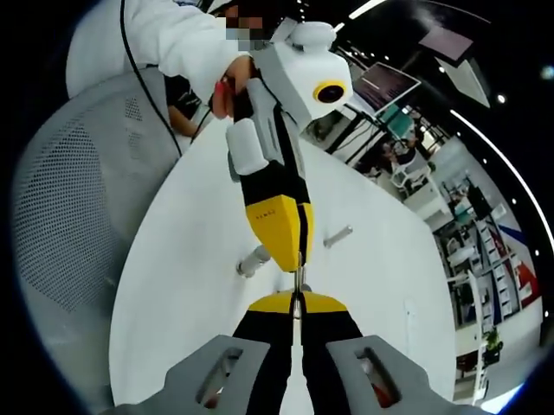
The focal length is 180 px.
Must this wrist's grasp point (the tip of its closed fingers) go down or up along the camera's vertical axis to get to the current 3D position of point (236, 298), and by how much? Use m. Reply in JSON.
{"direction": "down", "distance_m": 0.046}

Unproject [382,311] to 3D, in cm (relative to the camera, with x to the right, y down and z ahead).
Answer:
(19.9, 21.1, 31.1)

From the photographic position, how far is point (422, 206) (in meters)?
2.593

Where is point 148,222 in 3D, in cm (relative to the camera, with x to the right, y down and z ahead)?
(-18.4, 1.4, 19.2)

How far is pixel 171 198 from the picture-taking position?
22.9cm

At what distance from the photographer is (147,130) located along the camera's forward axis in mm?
183

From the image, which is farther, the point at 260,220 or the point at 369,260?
the point at 369,260

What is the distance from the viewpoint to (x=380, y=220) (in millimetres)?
510

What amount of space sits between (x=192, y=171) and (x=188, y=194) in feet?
0.165

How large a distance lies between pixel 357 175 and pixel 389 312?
444mm

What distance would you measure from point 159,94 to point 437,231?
426.5cm

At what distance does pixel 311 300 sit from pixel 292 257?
0.095 feet

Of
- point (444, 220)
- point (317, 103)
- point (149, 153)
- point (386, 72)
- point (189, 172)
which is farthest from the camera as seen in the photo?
point (444, 220)

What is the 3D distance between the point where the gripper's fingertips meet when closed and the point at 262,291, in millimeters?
117

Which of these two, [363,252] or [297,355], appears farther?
[363,252]

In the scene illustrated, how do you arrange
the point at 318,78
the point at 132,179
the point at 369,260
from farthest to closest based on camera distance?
the point at 369,260 → the point at 132,179 → the point at 318,78

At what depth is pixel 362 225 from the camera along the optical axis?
0.440m

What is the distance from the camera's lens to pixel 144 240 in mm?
178

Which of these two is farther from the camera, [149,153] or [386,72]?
[386,72]

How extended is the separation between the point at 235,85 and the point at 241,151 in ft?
0.268

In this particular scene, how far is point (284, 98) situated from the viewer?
12.1 centimetres

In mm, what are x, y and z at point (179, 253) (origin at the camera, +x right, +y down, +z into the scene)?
(-135, 52, 197)

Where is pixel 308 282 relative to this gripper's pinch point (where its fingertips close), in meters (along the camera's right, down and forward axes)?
(0.028, 0.048, 0.145)

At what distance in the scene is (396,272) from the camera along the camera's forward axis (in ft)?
1.363

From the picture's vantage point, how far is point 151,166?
21.5 cm

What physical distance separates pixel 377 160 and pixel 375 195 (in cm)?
180.0

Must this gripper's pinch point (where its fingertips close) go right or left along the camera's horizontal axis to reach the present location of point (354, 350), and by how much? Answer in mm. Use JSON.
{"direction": "right", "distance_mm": 19}
